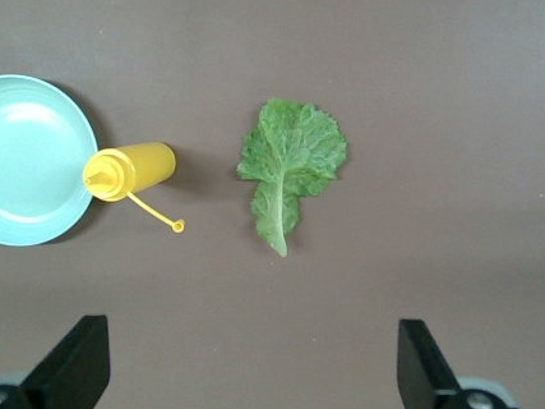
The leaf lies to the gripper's right.
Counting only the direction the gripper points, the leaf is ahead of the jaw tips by 394 millimeters.
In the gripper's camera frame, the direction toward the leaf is up.
